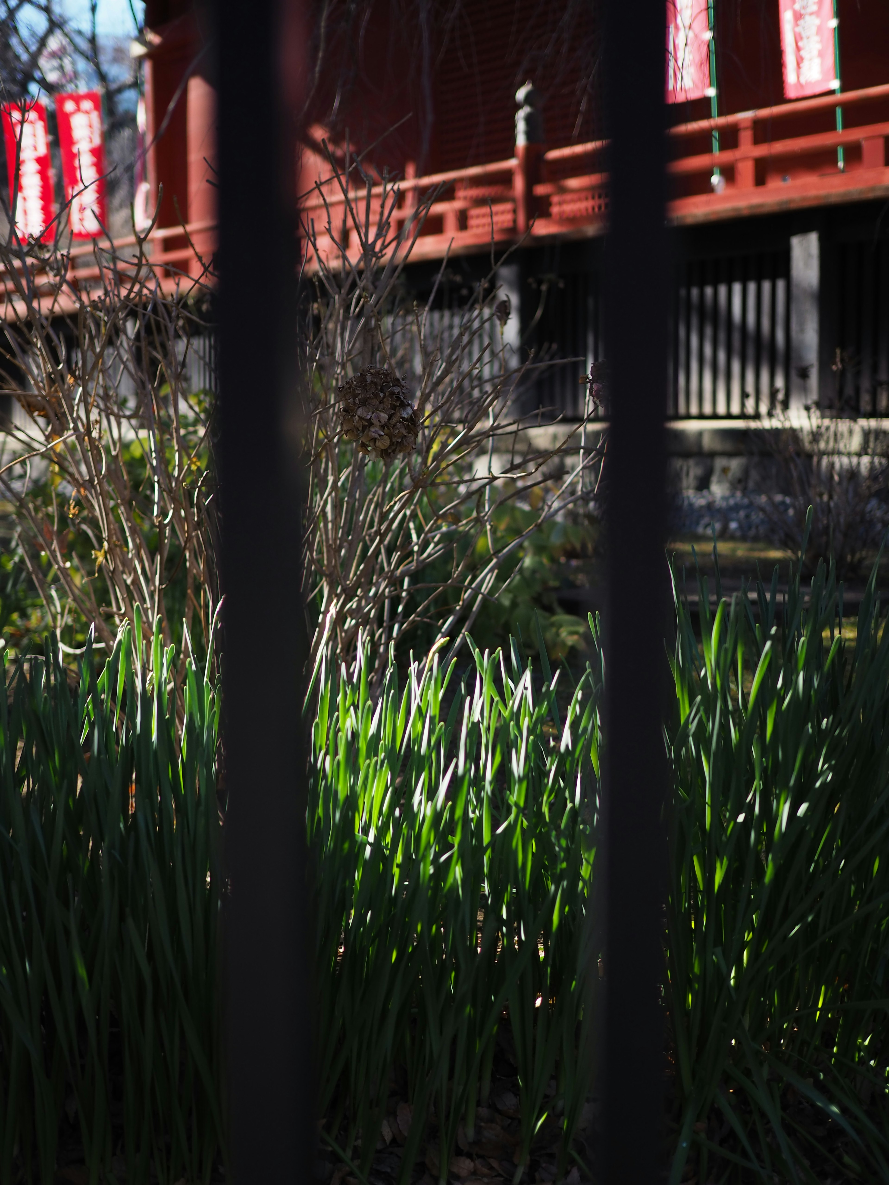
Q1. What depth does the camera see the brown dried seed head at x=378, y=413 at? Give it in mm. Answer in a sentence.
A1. The camera sees the brown dried seed head at x=378, y=413 at a depth of 2082 mm.

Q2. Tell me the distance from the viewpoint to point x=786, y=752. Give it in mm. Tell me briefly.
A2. Point x=786, y=752 appears at a camera distance of 1815 mm.

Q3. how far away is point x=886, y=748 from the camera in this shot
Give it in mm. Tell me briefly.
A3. The z-distance from the camera to point x=886, y=748 is 1840 mm.

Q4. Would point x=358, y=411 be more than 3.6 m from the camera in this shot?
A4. nope

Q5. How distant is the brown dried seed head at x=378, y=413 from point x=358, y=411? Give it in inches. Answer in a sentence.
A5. Measured point to point, point x=358, y=411 and the brown dried seed head at x=378, y=413 are 1.0 in apart.

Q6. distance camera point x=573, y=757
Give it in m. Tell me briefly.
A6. The z-distance from the camera to point x=573, y=757 is 1.849 m.

